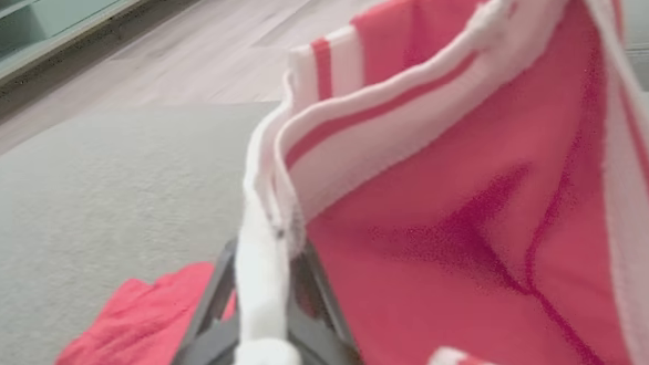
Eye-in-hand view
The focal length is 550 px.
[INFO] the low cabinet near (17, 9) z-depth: 188.5 cm
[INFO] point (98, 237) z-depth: 30.5 cm
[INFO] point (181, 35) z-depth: 218.2 cm
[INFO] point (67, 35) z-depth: 201.7 cm
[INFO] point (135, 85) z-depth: 183.0 cm
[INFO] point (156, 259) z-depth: 27.0 cm
